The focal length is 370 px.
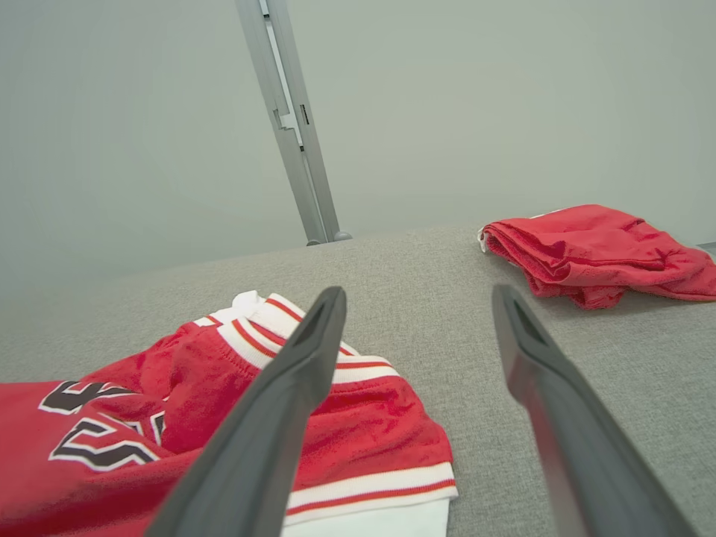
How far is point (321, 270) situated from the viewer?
0.39 metres

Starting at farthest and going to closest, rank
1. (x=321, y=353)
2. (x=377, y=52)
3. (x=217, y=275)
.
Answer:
1. (x=377, y=52)
2. (x=217, y=275)
3. (x=321, y=353)

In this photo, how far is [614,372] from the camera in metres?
0.22

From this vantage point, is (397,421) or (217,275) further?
(217,275)

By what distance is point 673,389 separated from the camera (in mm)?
202

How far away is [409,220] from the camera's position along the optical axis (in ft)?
2.42

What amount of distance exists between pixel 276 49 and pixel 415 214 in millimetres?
373

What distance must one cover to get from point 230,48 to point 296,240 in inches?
13.71

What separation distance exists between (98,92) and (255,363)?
0.68 m

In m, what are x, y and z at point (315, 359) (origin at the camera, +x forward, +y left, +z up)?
(0.086, 0.010, -0.021)

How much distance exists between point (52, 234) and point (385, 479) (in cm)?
86.3

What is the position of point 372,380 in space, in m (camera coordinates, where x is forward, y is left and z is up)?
(0.211, -0.009, -0.065)

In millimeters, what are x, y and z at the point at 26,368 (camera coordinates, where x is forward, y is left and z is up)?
(347, 290, -87)

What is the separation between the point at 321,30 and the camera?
604 millimetres

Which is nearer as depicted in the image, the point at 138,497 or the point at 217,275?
the point at 138,497

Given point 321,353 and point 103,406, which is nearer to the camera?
point 321,353

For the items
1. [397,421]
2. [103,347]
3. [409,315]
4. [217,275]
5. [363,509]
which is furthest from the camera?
[217,275]

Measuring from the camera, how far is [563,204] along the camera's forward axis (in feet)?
2.33

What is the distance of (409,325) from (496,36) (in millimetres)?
565

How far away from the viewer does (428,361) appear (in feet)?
0.84

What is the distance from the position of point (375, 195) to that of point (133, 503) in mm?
608

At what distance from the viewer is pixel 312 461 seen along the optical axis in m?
0.19

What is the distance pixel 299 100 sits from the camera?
65.2cm
